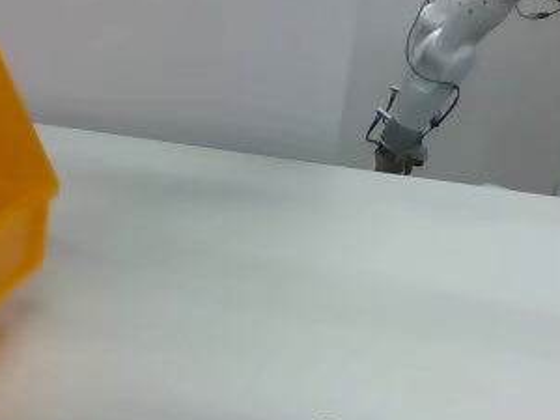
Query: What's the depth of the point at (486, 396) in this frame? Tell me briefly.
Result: I'd say 0.492 metres.
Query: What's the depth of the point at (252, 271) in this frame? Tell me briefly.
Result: I'd say 0.593 metres.
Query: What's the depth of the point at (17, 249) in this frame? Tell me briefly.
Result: I'd say 0.466 metres.
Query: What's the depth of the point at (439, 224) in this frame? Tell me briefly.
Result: I'd say 0.705 metres.
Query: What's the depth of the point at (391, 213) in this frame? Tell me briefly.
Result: I'd say 0.713 metres.
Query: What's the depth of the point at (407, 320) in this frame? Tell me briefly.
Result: I'd say 0.558 metres.
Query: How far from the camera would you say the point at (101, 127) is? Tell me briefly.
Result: It's 0.844 metres away.
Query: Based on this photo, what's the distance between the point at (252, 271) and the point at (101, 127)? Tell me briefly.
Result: It's about 0.293 metres.
